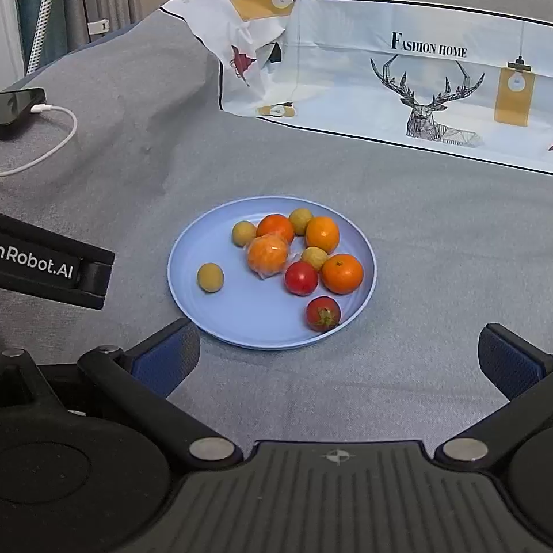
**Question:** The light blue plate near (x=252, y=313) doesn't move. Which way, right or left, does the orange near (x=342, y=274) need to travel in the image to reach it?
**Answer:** left

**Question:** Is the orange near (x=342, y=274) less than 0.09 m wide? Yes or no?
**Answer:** yes

